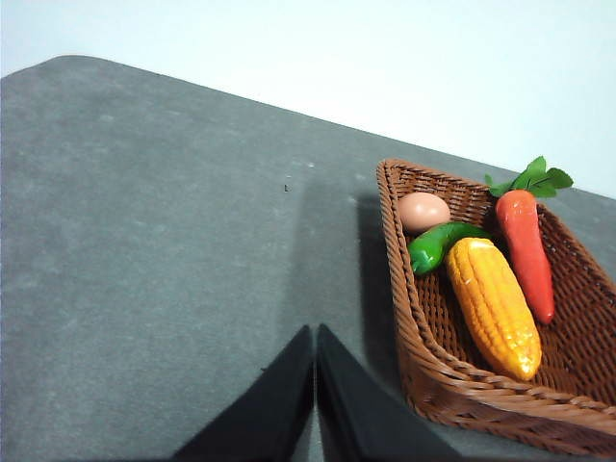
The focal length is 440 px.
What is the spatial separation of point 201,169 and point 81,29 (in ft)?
1.201

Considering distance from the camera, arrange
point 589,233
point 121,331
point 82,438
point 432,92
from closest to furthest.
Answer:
point 82,438
point 121,331
point 589,233
point 432,92

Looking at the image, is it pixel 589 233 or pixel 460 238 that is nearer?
pixel 460 238

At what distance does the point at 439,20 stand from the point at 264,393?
2.220ft

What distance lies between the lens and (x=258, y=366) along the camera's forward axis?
268 mm

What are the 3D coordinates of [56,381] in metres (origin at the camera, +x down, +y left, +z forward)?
(0.077, 0.132, 0.225)

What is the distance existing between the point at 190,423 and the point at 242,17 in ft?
1.899

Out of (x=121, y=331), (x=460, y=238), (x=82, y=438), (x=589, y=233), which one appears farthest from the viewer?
(x=589, y=233)

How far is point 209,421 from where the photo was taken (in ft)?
0.755

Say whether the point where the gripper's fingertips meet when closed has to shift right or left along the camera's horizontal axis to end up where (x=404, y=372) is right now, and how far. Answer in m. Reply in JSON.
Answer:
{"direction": "right", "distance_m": 0.055}

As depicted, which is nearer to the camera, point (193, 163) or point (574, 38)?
point (193, 163)

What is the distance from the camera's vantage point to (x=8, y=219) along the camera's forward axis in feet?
1.033

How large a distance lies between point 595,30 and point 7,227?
773 millimetres

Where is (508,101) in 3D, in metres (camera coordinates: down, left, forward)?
(-0.208, -0.309, 0.703)

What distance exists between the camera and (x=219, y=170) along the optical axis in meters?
0.468

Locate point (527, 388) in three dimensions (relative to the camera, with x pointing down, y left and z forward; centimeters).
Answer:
(7.9, -10.7, 22.2)

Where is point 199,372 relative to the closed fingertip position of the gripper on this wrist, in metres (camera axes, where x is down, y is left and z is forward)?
(0.051, 0.068, 0.130)

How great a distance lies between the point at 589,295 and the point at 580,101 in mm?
473

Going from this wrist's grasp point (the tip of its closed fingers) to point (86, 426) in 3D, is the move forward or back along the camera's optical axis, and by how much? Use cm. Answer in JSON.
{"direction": "forward", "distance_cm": 8.7}

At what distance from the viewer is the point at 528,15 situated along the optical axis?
0.635 m

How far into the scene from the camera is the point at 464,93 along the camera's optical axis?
2.284 ft

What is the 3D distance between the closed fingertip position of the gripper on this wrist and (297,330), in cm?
18.4

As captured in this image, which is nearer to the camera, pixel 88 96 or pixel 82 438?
pixel 82 438

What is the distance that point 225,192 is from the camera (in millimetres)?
432

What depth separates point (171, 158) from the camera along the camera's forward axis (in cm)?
46.1

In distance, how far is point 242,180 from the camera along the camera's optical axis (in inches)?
18.22

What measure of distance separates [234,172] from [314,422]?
11.70 inches
